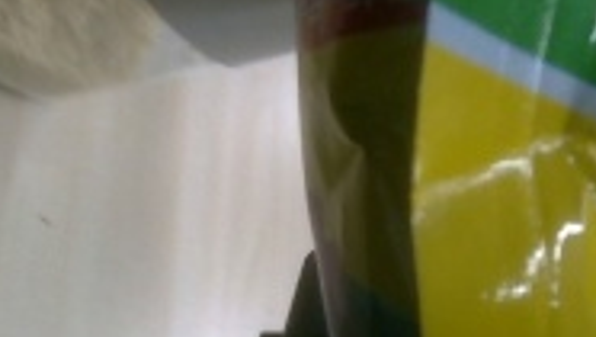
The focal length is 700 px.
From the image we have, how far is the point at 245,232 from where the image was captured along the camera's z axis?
1.095ft

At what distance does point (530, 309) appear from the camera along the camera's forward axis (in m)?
0.06

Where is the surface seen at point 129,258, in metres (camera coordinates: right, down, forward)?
(-0.059, 0.033, 0.255)

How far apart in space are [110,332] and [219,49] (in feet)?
0.36

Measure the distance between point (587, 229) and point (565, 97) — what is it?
1.1 centimetres

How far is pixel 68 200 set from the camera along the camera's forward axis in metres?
0.23

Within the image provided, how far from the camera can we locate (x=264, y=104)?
37.7 centimetres

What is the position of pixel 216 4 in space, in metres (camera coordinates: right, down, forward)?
(-0.018, -0.037, 0.167)

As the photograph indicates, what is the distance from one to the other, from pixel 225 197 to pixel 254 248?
0.105 feet

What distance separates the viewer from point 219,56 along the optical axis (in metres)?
0.19

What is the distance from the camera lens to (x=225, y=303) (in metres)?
0.31

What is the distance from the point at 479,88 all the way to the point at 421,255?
1.5 cm

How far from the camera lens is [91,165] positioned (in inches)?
9.74

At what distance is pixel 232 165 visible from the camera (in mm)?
333

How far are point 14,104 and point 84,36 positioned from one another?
0.04 meters

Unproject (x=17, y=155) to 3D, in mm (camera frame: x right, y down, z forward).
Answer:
(-82, -3, 220)

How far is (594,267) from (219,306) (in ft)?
0.84

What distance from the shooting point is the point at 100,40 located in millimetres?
204
